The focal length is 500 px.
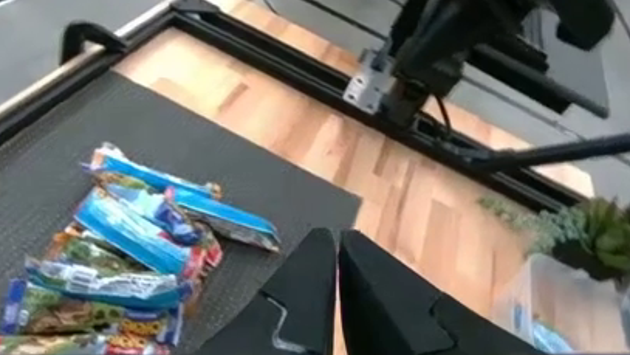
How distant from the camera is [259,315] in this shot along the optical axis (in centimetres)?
6.7

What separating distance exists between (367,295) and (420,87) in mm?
663

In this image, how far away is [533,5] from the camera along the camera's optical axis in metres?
0.338

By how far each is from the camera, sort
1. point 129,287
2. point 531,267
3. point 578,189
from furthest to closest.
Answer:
point 578,189 → point 531,267 → point 129,287

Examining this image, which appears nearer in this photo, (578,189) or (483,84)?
(578,189)

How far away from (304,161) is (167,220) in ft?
0.756

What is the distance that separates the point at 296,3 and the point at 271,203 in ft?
8.013

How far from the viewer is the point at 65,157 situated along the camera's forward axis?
501 millimetres

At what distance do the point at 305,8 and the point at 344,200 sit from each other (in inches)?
93.76

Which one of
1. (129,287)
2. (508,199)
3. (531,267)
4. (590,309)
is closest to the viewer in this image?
(129,287)

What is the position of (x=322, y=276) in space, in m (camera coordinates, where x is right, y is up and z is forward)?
(0.001, -0.016, 0.081)

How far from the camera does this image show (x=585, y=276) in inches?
25.67

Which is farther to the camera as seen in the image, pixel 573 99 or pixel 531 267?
pixel 573 99

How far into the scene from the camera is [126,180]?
45.7 centimetres

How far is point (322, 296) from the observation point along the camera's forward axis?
7.3 centimetres

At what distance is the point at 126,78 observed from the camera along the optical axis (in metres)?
0.616

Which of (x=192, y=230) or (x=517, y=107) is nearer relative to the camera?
(x=192, y=230)

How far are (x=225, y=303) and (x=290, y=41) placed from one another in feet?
1.633

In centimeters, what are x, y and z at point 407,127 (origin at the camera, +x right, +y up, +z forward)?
(13.5, 7.3, 74.0)

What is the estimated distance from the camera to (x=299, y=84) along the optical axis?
735mm

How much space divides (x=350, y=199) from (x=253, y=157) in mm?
130

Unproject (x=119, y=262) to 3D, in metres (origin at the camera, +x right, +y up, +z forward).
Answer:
(-0.166, -0.072, 0.420)

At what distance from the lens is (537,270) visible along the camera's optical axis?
1.898ft
